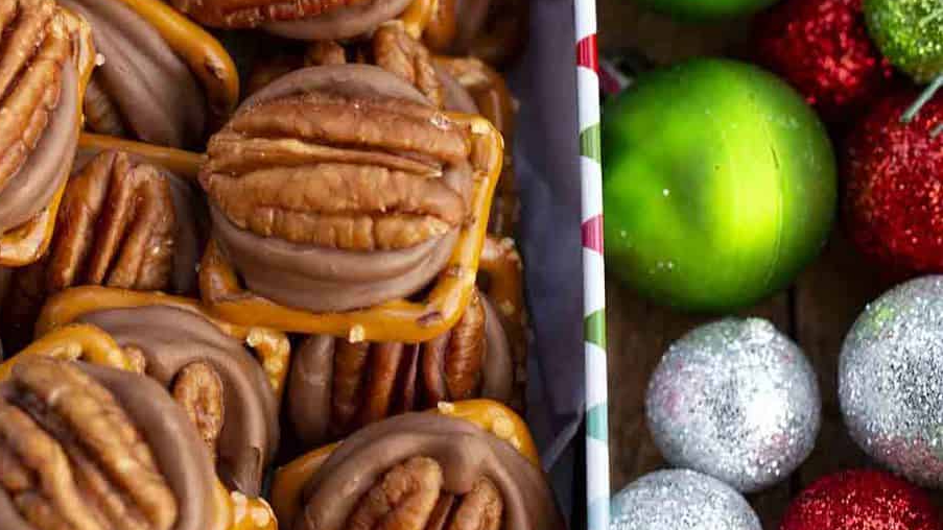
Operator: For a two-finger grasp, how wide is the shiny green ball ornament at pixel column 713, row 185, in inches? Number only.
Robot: 1.2
